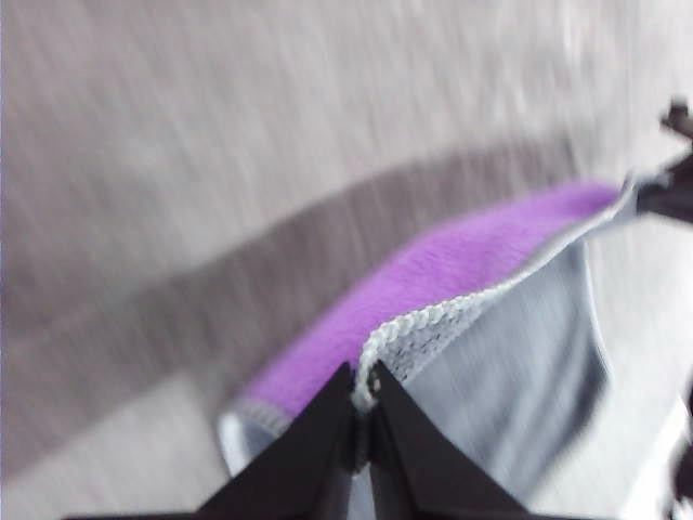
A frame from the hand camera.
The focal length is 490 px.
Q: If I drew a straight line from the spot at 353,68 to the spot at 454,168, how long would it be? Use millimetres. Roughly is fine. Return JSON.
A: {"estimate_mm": 64}
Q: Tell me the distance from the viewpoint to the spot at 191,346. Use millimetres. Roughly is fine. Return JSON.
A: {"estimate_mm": 133}
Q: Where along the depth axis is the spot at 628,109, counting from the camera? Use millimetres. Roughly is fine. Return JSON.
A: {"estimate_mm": 343}
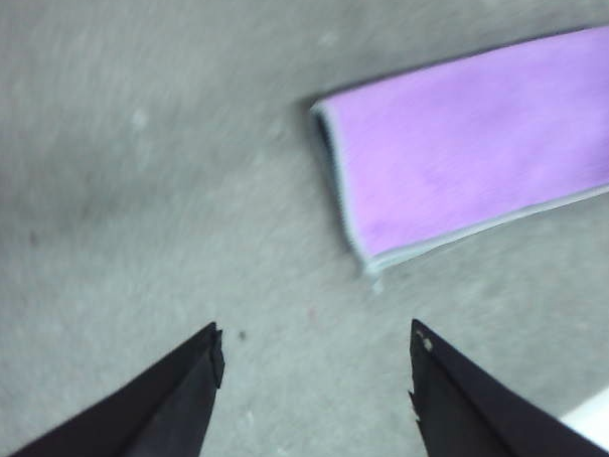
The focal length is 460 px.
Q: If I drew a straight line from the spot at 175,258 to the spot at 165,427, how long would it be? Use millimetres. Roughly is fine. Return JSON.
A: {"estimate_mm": 187}
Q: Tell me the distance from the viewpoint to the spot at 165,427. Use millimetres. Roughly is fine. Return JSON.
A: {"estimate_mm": 87}
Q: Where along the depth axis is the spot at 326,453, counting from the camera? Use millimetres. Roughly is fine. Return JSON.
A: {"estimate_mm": 286}
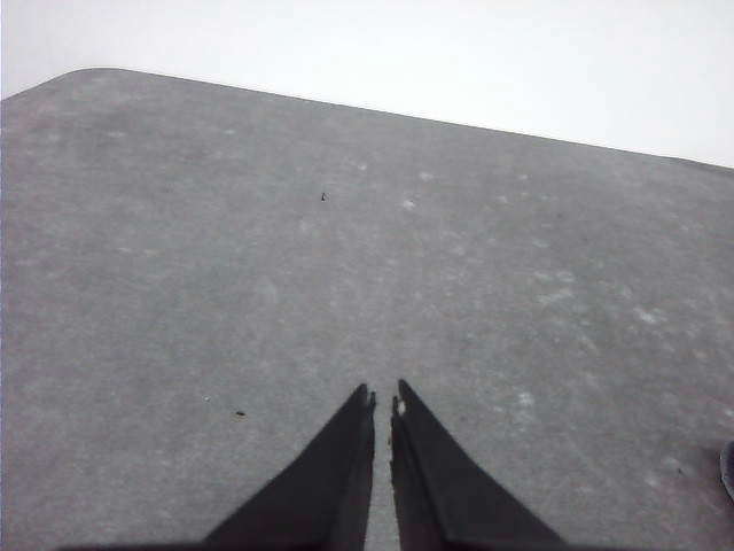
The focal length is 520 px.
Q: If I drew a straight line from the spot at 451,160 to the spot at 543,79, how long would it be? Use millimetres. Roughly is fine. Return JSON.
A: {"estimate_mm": 191}
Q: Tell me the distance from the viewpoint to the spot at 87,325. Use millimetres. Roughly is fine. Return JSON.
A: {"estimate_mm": 288}
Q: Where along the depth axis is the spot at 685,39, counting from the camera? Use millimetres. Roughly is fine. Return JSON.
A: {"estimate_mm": 639}
